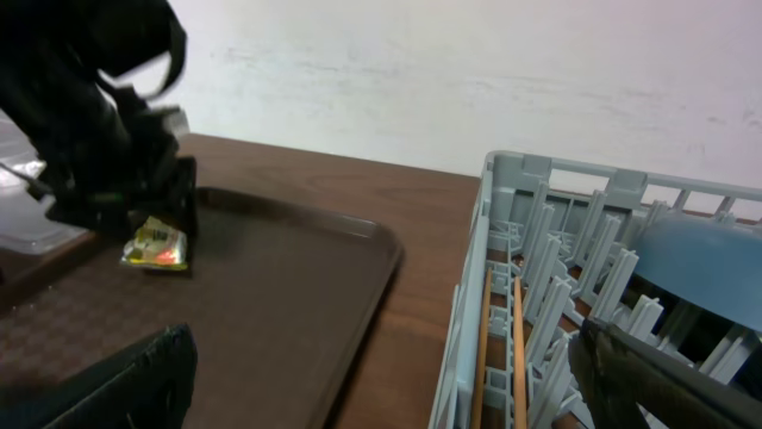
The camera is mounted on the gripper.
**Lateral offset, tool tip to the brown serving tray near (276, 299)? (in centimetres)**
9.1 cm left

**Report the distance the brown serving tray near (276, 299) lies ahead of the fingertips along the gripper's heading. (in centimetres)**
about 20.9 cm

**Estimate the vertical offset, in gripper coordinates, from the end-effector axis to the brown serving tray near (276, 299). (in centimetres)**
14.3 cm down

